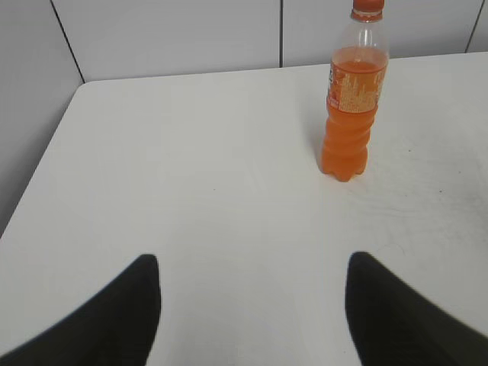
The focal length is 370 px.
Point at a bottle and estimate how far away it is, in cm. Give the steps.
Location: (360, 59)
Opposite edges: (329, 83), (380, 94)
Apparent span = sqrt((380 - 329)^2 + (94 - 83)^2) = 52 px
True span: about 5.6 cm
Distance = focal length * true span / apparent span = 370 * 5.6 / 52 = 39.8 cm
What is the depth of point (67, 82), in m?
0.669
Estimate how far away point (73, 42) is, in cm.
66.8
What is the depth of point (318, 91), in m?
0.640
